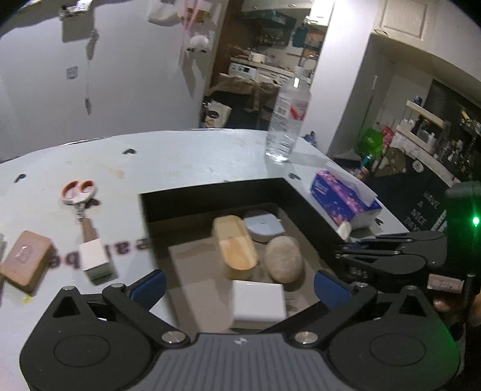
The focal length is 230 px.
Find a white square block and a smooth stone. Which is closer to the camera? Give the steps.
White square block: pixel (258, 301), depth ≈ 20.4 cm
Smooth stone: pixel (283, 259), depth ≈ 24.9 cm
Comparison: 20.4 < 24.9
Answer: white square block
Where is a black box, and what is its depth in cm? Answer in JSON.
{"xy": [210, 192], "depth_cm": 26.9}
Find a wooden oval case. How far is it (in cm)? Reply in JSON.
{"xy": [236, 250], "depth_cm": 25.2}
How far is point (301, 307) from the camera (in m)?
0.239
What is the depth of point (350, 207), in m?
0.334
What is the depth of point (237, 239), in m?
0.262
